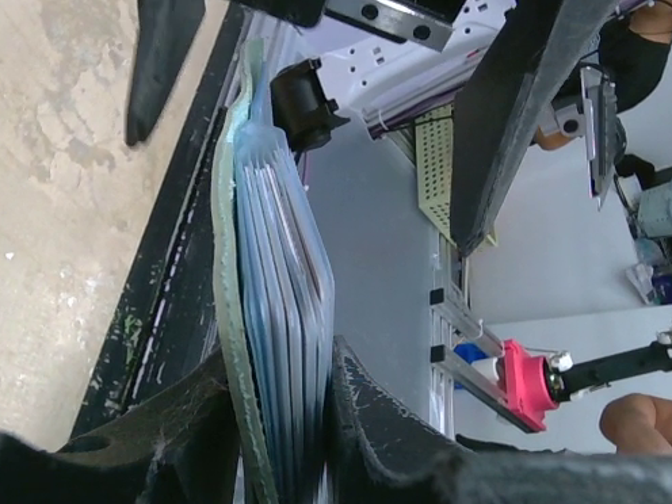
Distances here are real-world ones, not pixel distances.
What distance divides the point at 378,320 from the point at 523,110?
673mm

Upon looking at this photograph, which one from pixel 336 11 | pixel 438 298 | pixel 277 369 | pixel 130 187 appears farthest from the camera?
pixel 438 298

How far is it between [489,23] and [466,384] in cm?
64.8

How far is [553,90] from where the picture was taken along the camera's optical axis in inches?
5.45

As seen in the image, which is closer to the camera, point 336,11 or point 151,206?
point 336,11

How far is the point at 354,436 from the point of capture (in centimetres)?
8.2

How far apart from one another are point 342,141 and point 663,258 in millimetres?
2643

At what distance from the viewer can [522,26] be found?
0.482 feet

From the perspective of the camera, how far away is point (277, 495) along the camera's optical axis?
0.332ft

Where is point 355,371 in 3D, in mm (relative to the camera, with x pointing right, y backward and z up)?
(4, -119, -27)

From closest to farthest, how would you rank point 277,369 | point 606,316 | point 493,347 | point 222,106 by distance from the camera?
point 277,369 < point 222,106 < point 493,347 < point 606,316

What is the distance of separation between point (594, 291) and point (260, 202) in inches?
115.45

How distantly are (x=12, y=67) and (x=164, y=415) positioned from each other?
475mm

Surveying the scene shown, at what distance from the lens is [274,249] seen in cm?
10.7

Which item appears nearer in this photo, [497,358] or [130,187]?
[130,187]

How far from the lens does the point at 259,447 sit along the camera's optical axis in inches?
3.87

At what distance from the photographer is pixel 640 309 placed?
2470 millimetres

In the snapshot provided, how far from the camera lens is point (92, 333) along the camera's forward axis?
1.425 ft

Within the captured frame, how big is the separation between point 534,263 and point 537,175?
618 mm

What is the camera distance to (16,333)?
385mm

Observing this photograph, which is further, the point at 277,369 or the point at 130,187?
the point at 130,187

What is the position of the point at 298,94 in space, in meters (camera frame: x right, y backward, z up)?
(-0.040, -0.563, 0.168)

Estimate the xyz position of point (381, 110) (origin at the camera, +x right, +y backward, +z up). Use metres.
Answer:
(0.081, -0.959, 0.255)
